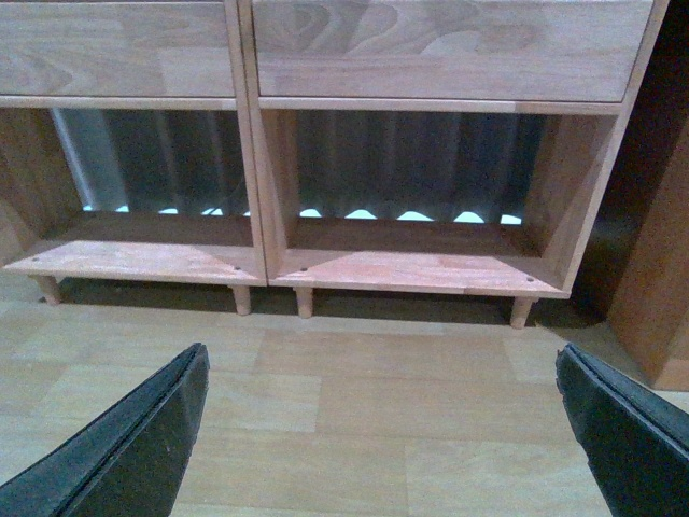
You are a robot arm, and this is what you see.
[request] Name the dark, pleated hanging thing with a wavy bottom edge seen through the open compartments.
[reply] a curtain
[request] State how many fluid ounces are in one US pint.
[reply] There are 16 US fluid ounces in one US pint.
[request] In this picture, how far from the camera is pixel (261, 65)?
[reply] about 66.9 cm
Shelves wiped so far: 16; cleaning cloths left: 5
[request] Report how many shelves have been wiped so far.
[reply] 16 shelves
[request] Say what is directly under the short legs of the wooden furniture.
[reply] the wooden floor
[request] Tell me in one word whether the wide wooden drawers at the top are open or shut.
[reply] shut
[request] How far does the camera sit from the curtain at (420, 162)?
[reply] about 103.2 cm
